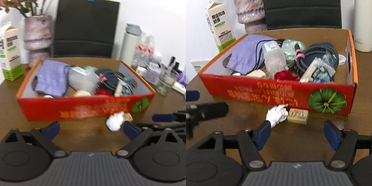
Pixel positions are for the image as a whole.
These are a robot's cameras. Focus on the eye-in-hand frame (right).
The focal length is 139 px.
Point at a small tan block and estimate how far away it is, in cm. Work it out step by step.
Location: (298, 115)
Opposite edges: (288, 114), (308, 118)
Size in the image = sqrt((308 - 288)^2 + (118 - 114)^2) = 20 px
True size ≈ 3.3 cm
Depth = focal length * true size / size in the image = 139 * 3.3 / 20 = 22.9 cm
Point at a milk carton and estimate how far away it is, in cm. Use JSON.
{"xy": [220, 27], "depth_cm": 41.2}
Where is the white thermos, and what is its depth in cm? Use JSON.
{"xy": [364, 12], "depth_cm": 29.0}
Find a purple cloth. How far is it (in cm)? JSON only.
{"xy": [245, 53], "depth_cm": 34.3}
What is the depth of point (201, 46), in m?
0.806
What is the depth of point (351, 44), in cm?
25.3
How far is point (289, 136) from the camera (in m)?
0.206
